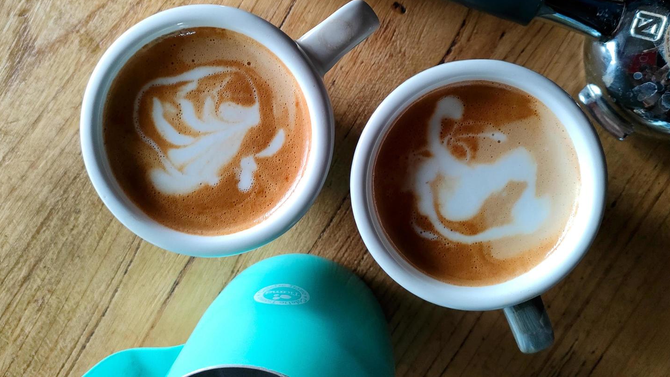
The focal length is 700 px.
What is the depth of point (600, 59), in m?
0.261
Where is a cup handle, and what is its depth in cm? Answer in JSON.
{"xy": [338, 34], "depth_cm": 24.9}
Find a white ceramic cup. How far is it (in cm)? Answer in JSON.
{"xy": [299, 65], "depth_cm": 24.7}
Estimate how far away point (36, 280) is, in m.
0.299
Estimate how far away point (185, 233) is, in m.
0.265
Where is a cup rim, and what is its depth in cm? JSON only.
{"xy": [549, 263], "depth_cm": 25.3}
